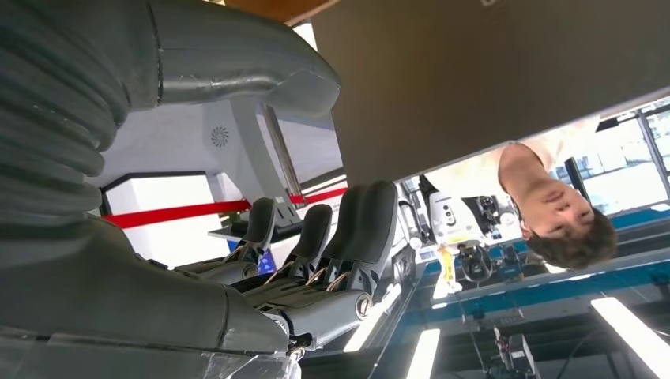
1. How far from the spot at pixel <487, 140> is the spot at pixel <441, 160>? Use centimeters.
3.7
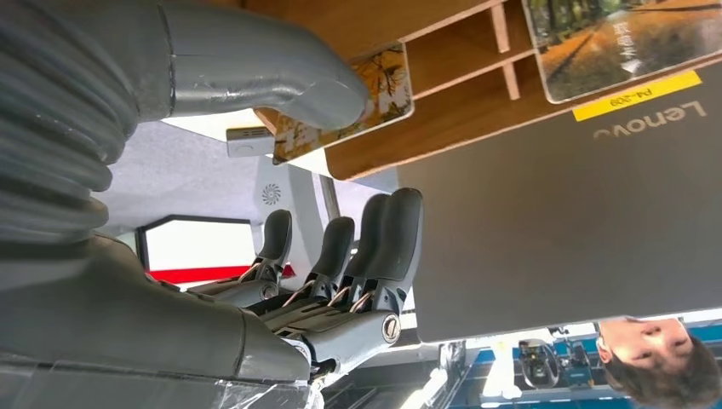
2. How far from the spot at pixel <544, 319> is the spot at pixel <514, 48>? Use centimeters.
18.1
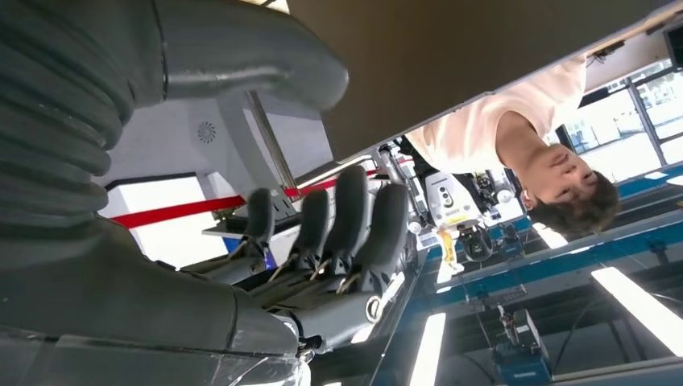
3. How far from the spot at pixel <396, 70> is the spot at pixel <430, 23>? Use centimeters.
4.6
